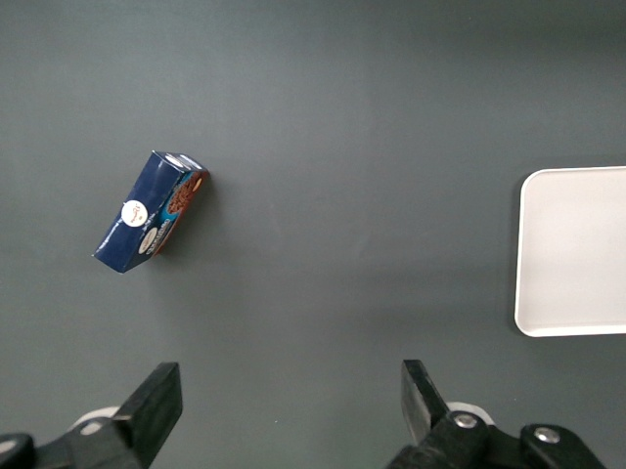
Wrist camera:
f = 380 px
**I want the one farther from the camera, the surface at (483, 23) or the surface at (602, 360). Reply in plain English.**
It's the surface at (602, 360).

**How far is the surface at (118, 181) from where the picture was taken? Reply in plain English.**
The surface at (118, 181) sits about 0.56 meters away.

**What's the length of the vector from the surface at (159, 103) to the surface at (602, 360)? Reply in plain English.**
Estimated: 0.80 meters.

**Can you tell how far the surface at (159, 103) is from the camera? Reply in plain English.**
About 0.54 meters from the camera.

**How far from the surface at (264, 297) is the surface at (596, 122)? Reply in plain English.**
They're about 0.56 meters apart.

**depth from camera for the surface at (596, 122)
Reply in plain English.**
Depth: 0.55 meters.

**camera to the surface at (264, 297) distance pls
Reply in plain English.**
Estimated at 0.60 meters.

